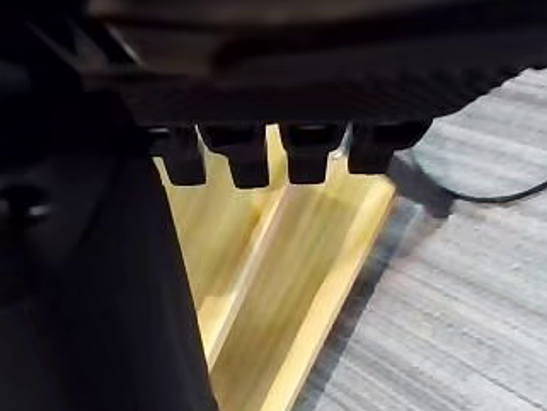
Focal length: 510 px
[INFO] farther of pixel 154,234 and pixel 515,101: pixel 515,101
[INFO] estimated depth of pixel 433,166: 67.2 cm
[INFO] pixel 201,87 depth: 5.9 cm
